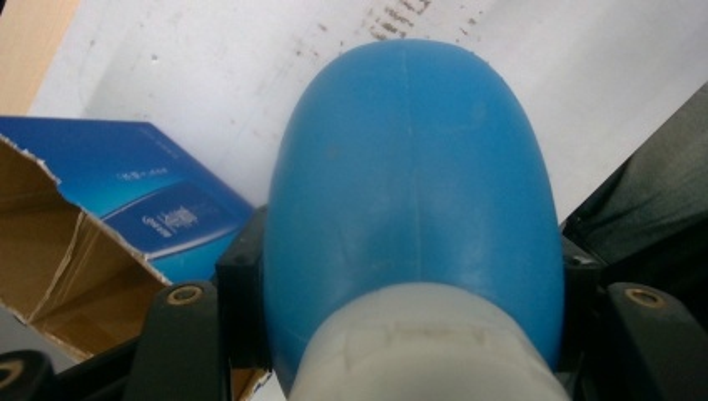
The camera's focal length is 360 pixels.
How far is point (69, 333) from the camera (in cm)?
25.3
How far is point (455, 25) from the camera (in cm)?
31.6
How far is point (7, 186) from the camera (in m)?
0.286
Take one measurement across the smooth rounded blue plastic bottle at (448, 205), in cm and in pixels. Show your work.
Physical span ≈ 6.2 cm
Edge pixels: (267, 225), (550, 194)
Apparent span = √((550 − 267)² + (225 − 194)²) = 285 px
